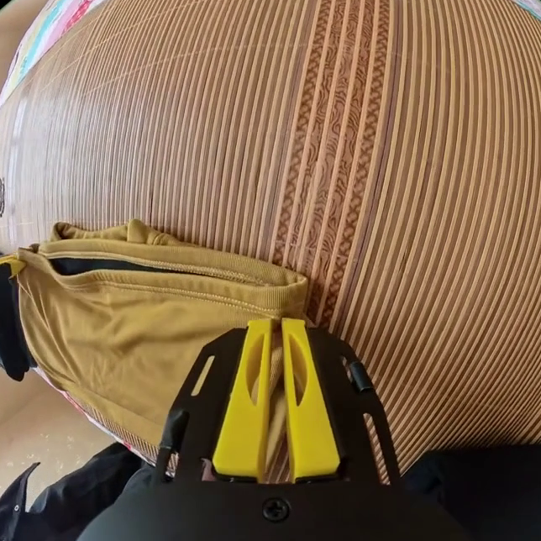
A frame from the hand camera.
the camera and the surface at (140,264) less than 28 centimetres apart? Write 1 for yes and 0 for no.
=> 1
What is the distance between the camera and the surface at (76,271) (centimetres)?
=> 24.5 centimetres
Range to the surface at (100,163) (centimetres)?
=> 22.9 centimetres
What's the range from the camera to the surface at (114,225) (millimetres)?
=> 236 millimetres
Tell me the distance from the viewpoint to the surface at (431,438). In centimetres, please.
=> 17.0 centimetres
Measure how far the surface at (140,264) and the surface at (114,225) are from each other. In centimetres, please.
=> 7.3 centimetres
